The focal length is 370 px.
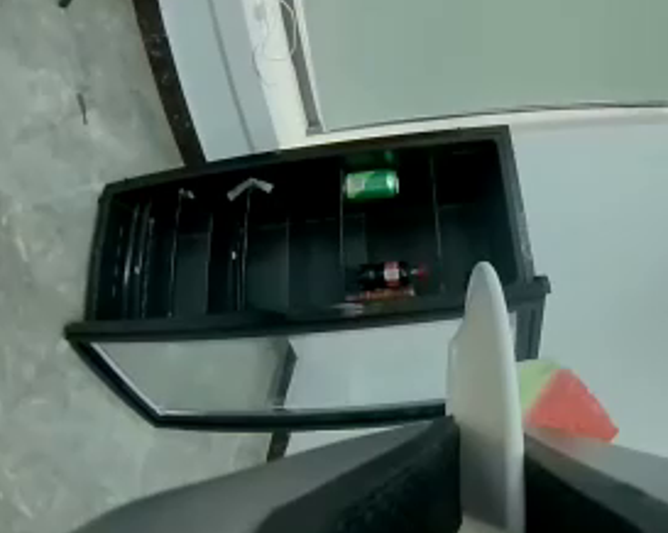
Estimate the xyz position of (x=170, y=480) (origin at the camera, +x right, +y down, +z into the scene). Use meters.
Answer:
(-0.519, 0.616, 1.071)

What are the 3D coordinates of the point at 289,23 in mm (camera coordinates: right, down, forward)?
(-199, -805, 1165)

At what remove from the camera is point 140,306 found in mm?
976

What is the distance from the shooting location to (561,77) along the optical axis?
988 mm

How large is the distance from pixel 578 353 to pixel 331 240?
1.192m

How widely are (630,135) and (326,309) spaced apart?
107.8 cm

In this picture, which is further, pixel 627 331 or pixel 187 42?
pixel 627 331

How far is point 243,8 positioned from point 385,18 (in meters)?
0.431

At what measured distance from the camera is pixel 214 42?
1.042 meters

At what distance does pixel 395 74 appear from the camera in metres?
1.153

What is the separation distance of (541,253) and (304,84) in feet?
3.529

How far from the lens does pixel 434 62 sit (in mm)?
1090

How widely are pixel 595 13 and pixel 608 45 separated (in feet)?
0.396

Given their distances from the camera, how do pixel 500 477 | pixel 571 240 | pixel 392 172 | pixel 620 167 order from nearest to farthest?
pixel 500 477, pixel 392 172, pixel 620 167, pixel 571 240

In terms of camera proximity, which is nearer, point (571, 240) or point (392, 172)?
point (392, 172)

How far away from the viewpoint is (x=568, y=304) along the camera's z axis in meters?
1.355

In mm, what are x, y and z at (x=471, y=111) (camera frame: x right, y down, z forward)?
(444, -547, 1156)

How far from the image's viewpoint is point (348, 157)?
0.774 metres

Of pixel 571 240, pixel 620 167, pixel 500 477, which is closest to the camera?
pixel 500 477

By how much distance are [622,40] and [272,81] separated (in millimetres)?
1173

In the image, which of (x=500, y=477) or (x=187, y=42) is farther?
(x=187, y=42)

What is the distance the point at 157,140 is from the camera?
1.194 m

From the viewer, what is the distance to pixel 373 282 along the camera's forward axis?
32.93 inches
